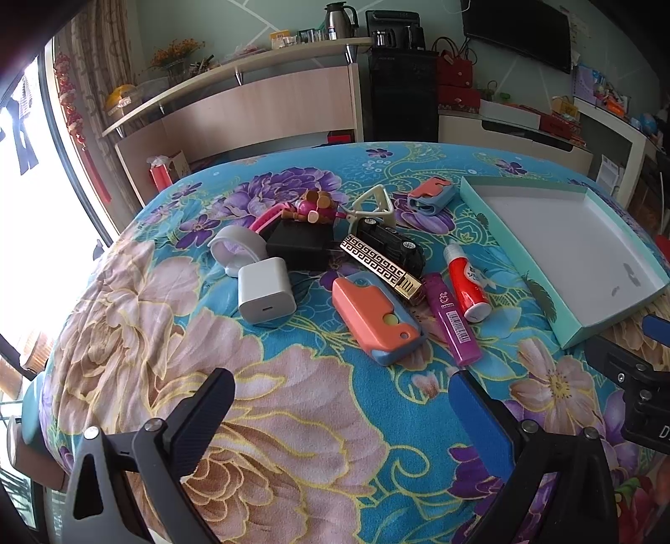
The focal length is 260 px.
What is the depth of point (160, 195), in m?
0.428
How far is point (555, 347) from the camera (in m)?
0.146
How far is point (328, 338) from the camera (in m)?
0.177
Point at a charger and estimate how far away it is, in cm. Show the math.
Location: (265, 288)
Edges: (238, 298), (290, 284)
Apparent span = √((290 - 238)² + (298 - 284)²) = 54 px
Real span ≈ 4.0 cm
Distance from the camera = focal length × real span / apparent span = 260 × 4.0 / 54 = 19.3 cm
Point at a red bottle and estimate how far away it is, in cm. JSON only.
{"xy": [467, 281], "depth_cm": 17.3}
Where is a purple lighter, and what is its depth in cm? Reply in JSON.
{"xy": [451, 317], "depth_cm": 16.7}
